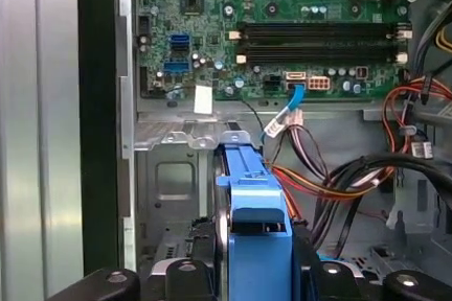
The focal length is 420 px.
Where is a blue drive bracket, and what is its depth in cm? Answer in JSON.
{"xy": [262, 235], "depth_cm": 13.6}
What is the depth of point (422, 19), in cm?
38.3
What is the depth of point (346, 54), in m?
0.366
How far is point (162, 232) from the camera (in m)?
0.384
